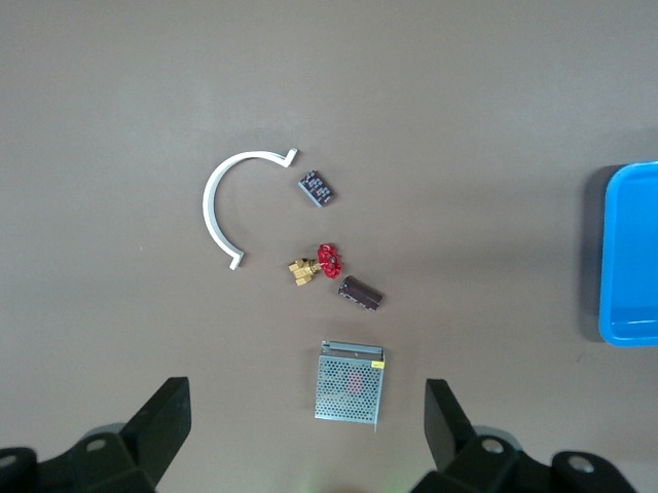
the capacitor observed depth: 23.3 in.
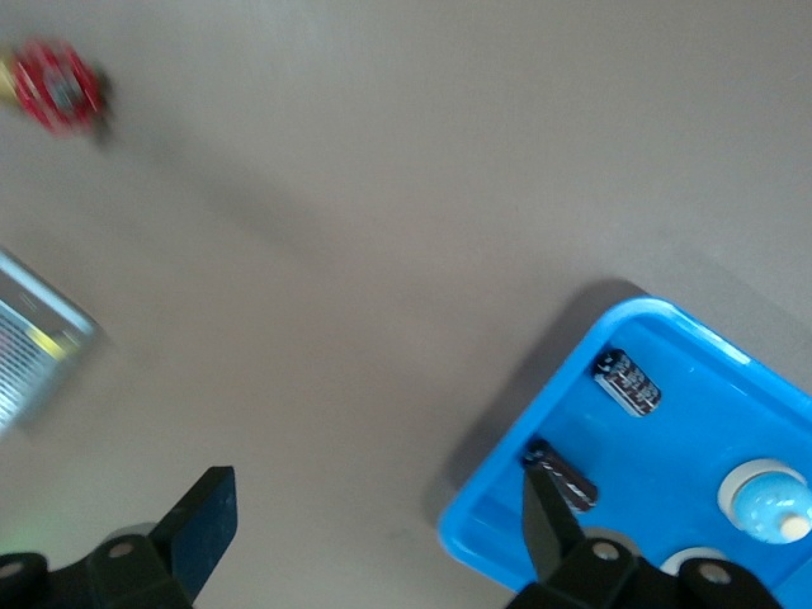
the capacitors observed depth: 13.9 in.
